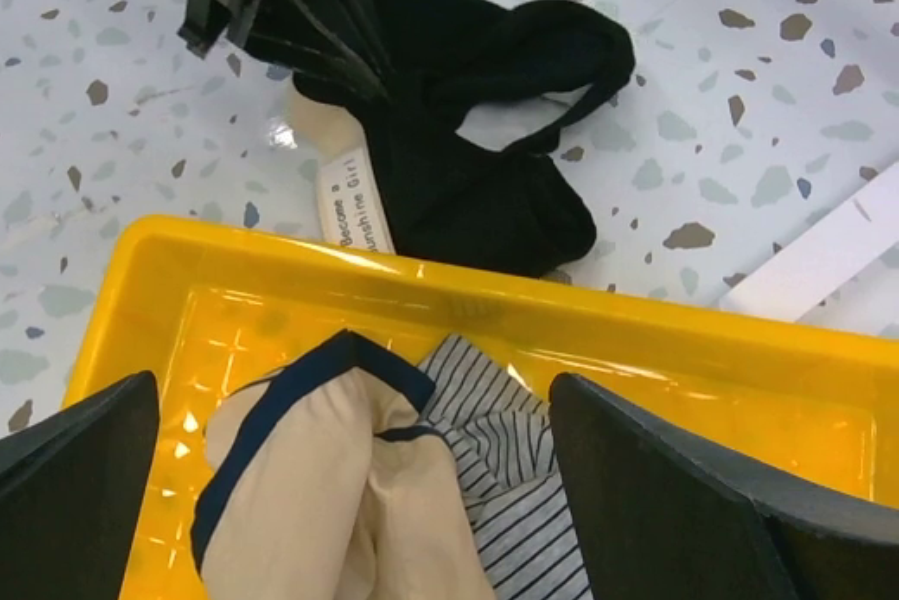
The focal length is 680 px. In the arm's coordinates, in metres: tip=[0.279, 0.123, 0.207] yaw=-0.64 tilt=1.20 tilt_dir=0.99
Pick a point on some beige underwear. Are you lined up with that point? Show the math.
Beige underwear: pixel (346, 540)
Going straight down, the gripper lands at: (404, 455)
Offset right in the picture ≈ -0.018 m
Offset up in the picture ≈ -0.032 m
Picture right, in the arm's axes = (cos(yaw), sin(yaw)) = (cos(-0.64), sin(-0.64)) = (0.802, -0.597)
Picture up, in the arm's axes = (-sin(yaw), cos(yaw)) = (0.597, 0.802)
Move = offset right × picture right + offset up × picture up = -0.018 × (0.802, -0.597) + (-0.032) × (0.597, 0.802) = (-0.034, -0.015) m
New position = tip + move = (0.279, 0.123) + (-0.034, -0.015) = (0.245, 0.108) m
Length of the move = √((-0.034)² + (-0.015)²) = 0.037 m
Lined up (within 0.02 m)? 0.037 ≥ 0.02, so no
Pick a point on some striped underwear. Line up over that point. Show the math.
Striped underwear: pixel (536, 471)
Going straight down, the gripper lands at: (404, 455)
Offset right in the picture ≈ 0.054 m
Offset up in the picture ≈ -0.005 m
Picture right, in the arm's axes = (cos(yaw), sin(yaw)) = (cos(-0.64), sin(-0.64)) = (0.802, -0.597)
Picture up, in the arm's axes = (-sin(yaw), cos(yaw)) = (0.597, 0.802)
Move = offset right × picture right + offset up × picture up = 0.054 × (0.802, -0.597) + (-0.005) × (0.597, 0.802) = (0.040, -0.036) m
New position = tip + move = (0.279, 0.123) + (0.040, -0.036) = (0.319, 0.087) m
Length of the move = √(0.040² + (-0.036)²) = 0.054 m
Lined up before moving (within 0.02 m)? 0.054 ≥ 0.02, so no
